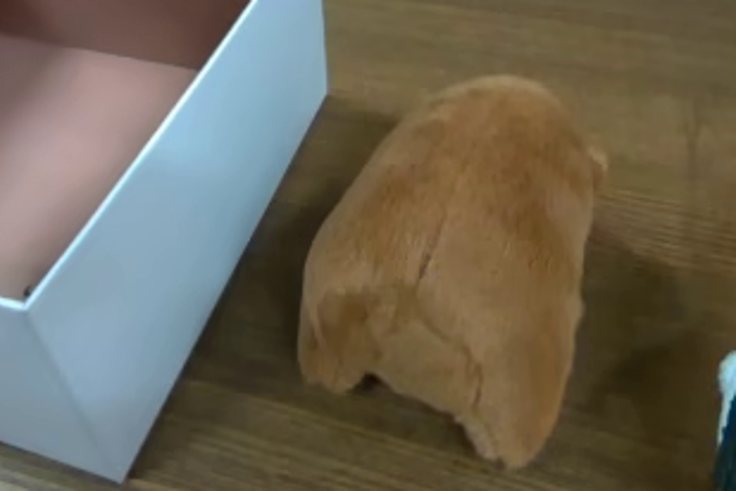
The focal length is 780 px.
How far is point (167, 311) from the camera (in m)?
0.239
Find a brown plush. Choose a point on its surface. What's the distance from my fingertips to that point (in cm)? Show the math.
Where the fingertips would meet: pixel (355, 417), depth ≈ 9.5 cm
Brown plush: pixel (441, 299), depth ≈ 19.6 cm
Forward = object depth − fingertip depth = 19.6 − 9.5 = 10.1 cm
Right of the fingertips ≈ 2.2 cm
Down from the fingertips ≈ 0.7 cm
Total distance = √(forward² + right² + down²) = √(10.1² + 2.2² + 0.7²) = 10.4 cm
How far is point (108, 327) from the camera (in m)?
0.203
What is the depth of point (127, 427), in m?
0.227
